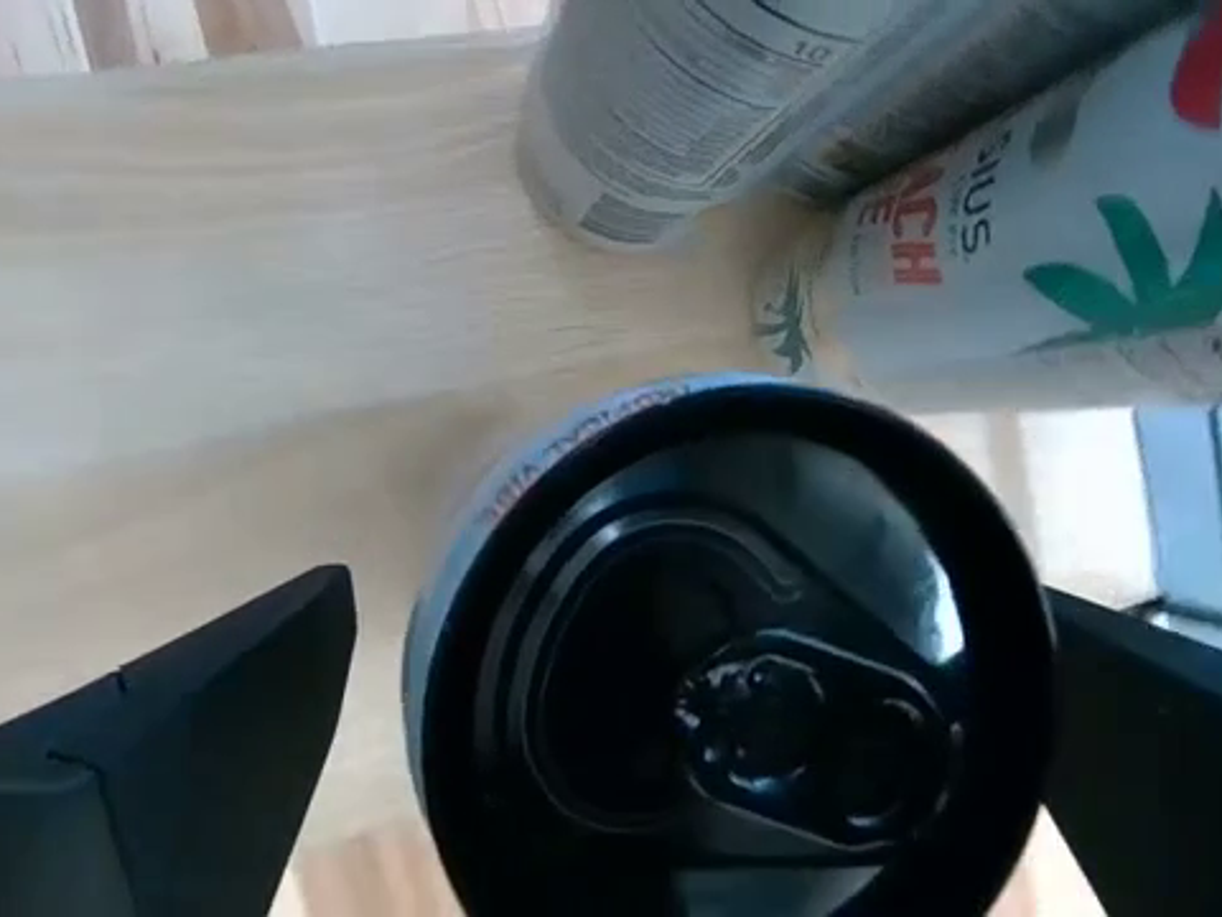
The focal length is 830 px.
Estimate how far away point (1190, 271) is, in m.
0.10
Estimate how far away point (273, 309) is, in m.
0.20
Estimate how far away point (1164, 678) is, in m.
0.07
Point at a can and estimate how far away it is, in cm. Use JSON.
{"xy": [1134, 253], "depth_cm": 10.6}
